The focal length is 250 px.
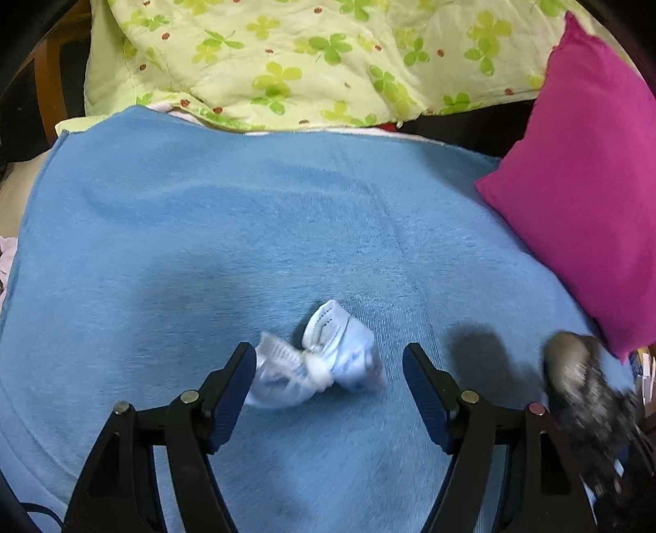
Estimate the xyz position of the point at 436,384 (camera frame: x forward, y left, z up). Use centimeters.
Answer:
(8.0, -4.0, -3.7)

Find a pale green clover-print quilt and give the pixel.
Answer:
[308,62]

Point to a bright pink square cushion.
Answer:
[582,185]

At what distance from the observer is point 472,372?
0.15 metres

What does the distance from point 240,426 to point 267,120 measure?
1.537ft

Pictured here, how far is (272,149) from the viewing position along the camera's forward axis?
0.978ft

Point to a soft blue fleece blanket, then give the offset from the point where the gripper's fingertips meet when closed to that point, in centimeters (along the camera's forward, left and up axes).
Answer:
[205, 246], offset (5.8, 10.0, 6.4)

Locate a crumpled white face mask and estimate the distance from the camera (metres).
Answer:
(320,361), 0.122 metres

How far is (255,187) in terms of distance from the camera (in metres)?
0.23

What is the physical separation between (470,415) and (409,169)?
1.078ft

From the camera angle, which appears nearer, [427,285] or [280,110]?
[427,285]

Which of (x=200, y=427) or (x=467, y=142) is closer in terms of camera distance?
(x=200, y=427)

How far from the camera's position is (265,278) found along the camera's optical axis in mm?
177

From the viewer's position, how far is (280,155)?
11.26 inches

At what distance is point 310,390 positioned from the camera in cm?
11.9

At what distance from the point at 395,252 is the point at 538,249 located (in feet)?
0.69

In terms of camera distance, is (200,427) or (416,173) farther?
(416,173)

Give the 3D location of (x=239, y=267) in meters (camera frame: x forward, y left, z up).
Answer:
(0.180, 0.066, 0.011)

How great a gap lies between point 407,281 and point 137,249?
23.8 cm

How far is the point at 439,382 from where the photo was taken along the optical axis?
0.08 m

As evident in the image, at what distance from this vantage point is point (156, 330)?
0.14m
